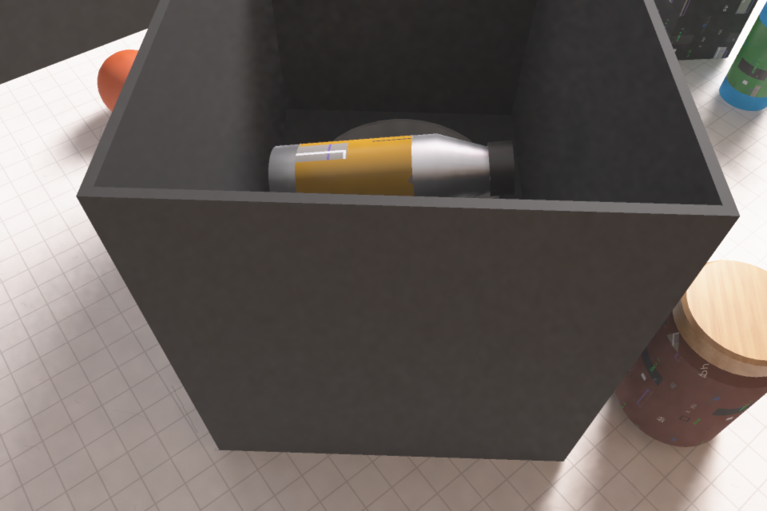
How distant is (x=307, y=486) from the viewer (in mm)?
356

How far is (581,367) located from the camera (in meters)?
0.271

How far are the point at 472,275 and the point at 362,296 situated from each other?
4.1 cm

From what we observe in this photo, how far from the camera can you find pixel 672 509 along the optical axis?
351 mm

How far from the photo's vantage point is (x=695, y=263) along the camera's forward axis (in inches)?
8.23

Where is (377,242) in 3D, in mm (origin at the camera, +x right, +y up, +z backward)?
(-2, 4, -205)

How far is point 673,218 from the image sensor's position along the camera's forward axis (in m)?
0.191

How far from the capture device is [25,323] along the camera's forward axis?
416 mm

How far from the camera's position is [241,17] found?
37.3 centimetres

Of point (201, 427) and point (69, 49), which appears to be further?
point (69, 49)

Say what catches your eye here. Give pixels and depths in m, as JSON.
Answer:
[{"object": "bottle", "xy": [395, 167], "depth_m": 0.338}]

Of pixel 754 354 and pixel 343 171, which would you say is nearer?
pixel 754 354

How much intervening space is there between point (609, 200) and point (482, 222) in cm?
12.2

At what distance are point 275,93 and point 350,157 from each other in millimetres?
172

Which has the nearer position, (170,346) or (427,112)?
(170,346)

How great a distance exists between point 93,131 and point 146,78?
33.4 cm

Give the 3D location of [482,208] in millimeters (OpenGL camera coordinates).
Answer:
(30, 14, -190)

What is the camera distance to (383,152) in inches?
13.44
